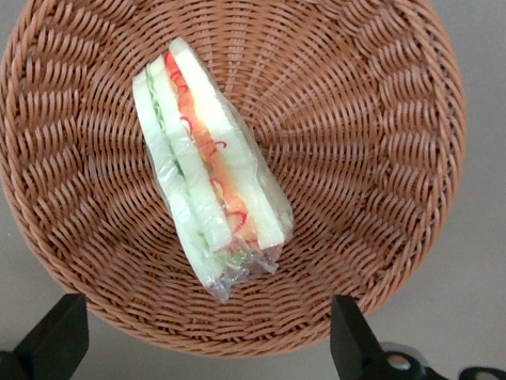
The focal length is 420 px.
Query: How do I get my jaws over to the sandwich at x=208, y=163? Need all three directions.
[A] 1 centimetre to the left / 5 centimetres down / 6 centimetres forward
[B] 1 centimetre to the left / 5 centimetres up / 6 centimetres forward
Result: [B]
